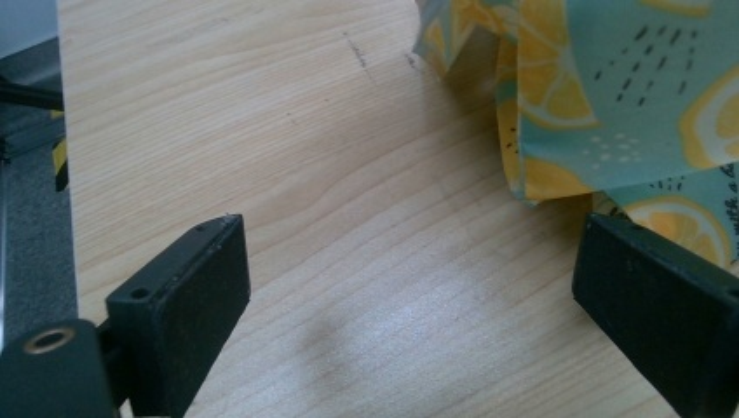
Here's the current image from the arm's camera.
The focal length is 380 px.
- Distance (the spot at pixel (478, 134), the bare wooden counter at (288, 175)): 0.083m.
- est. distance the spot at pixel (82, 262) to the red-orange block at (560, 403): Not in view.
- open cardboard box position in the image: No open cardboard box visible.
